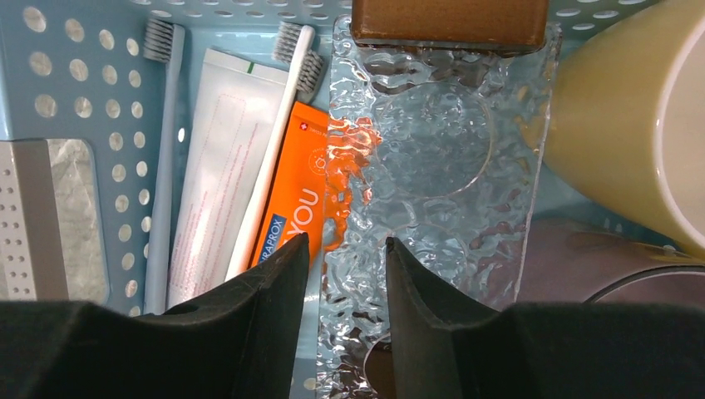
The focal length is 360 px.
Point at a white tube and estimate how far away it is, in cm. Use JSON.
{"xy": [241, 89], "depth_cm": 18.4}
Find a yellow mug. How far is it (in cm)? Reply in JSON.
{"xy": [625, 145], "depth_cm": 10.2}
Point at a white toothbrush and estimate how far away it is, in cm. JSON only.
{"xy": [165, 35], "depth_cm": 17.6}
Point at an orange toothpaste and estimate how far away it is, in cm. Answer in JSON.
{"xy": [294, 204], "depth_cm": 18.4}
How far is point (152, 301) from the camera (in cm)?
18.6
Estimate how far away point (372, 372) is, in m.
0.147
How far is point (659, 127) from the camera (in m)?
0.090
